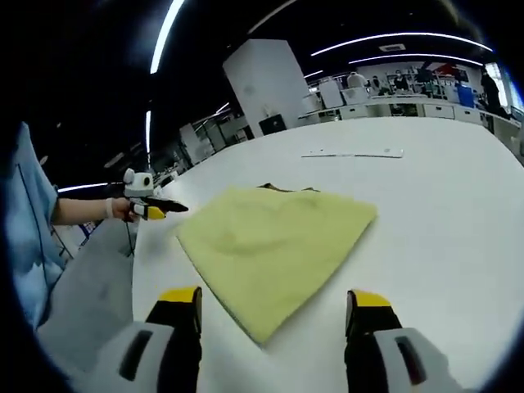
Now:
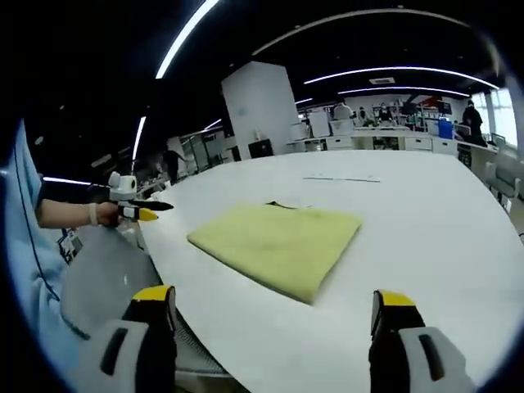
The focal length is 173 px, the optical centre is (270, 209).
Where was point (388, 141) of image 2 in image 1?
[406, 109]
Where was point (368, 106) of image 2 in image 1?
[382, 74]
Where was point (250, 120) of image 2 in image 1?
[259, 98]
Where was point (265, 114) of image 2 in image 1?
[273, 90]
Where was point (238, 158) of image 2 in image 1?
[252, 136]
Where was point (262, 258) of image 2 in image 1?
[211, 290]
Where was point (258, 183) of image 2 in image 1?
[252, 168]
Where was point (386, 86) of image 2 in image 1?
[398, 53]
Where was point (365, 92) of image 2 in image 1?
[377, 60]
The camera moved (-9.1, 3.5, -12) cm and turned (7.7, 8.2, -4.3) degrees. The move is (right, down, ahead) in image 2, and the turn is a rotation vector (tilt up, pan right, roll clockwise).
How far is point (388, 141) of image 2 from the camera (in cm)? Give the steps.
In image 1: (406, 109)
Lens distortion: too large to triangulate
Depth ~ 365.7 cm
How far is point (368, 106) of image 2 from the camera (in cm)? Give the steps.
In image 1: (382, 74)
Lens distortion: too large to triangulate
Depth ~ 475.9 cm
